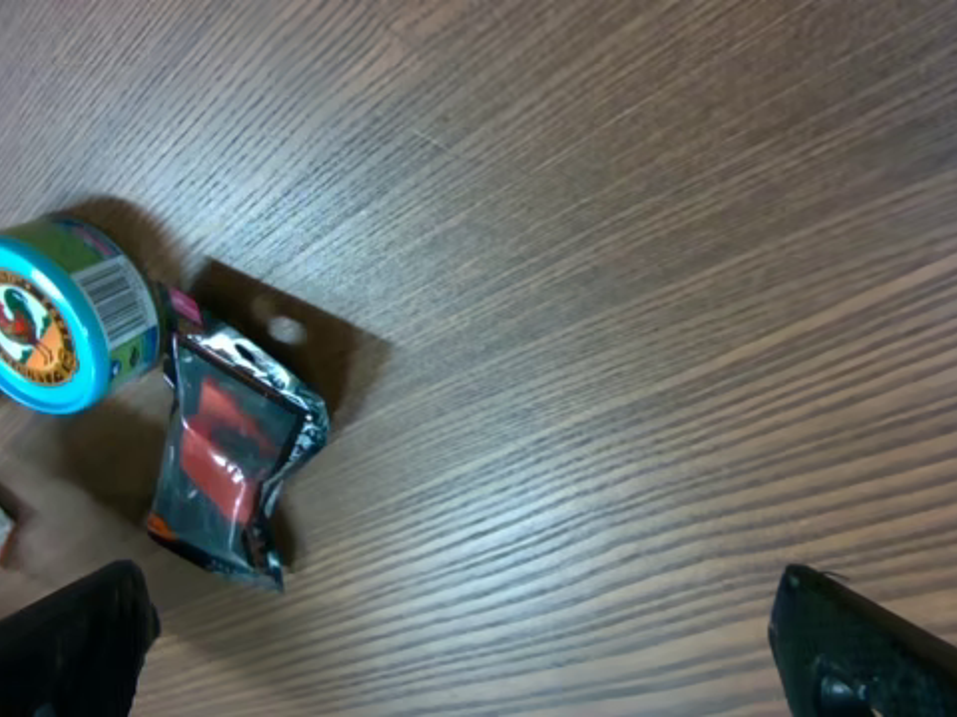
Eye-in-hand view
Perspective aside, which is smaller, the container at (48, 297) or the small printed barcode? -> small printed barcode
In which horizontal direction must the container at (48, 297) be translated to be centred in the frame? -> right
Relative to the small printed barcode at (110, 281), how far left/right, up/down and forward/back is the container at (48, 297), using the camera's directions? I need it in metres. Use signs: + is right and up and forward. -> [-0.016, -0.007, -0.010]
